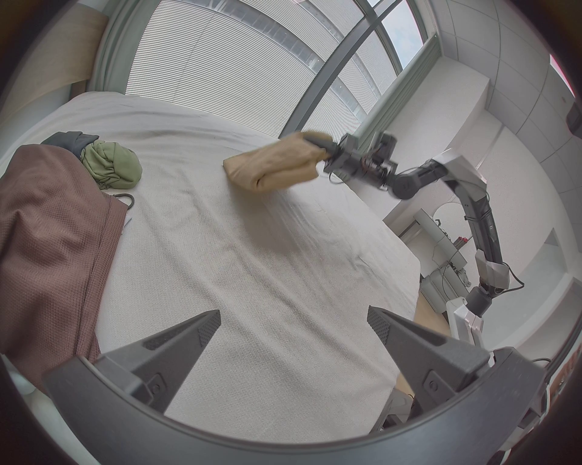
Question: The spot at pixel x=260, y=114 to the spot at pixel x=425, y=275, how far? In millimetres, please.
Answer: 3012mm.

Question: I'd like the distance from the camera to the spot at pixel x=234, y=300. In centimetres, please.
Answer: 17.7cm.

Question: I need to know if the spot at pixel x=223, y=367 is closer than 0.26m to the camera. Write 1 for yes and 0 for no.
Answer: 1

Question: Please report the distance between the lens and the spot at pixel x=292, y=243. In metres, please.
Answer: 0.320m.

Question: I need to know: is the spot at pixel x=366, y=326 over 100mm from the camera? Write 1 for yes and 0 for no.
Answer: 1

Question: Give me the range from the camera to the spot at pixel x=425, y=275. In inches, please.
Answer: 76.9in.

